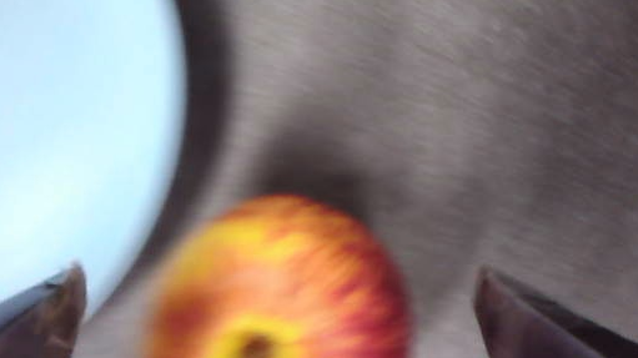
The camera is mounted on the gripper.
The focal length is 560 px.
Distance from the end of the fingers to the apple, please. Answer: 1.2 cm
